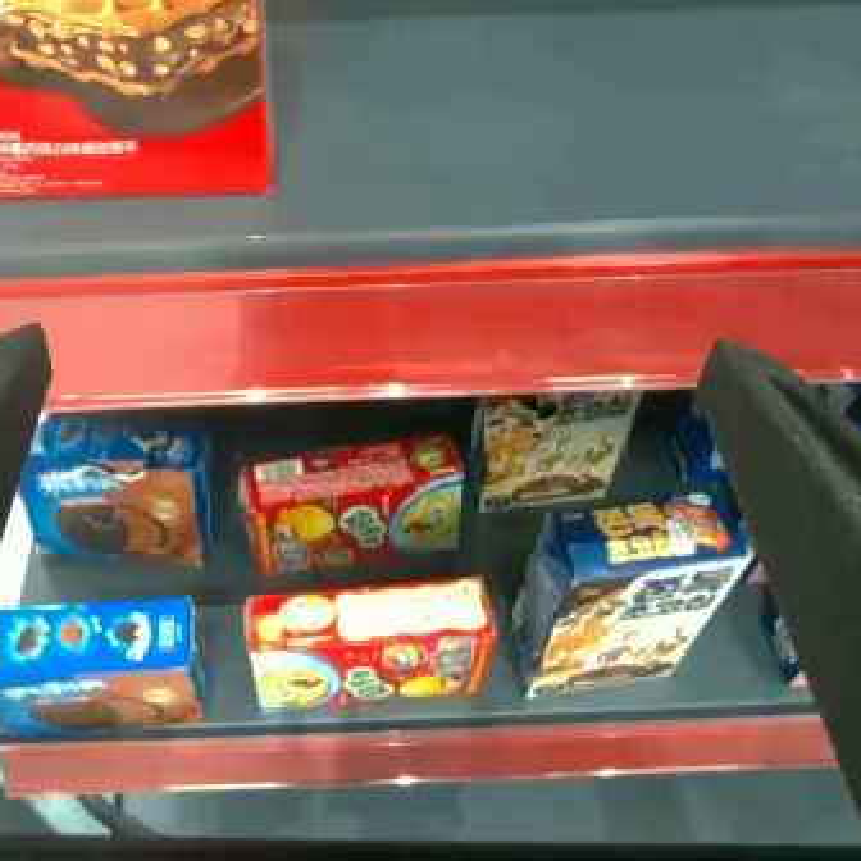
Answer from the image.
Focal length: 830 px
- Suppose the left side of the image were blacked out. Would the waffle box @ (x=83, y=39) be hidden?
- Yes
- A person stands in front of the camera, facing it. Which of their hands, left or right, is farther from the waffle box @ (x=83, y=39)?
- Left
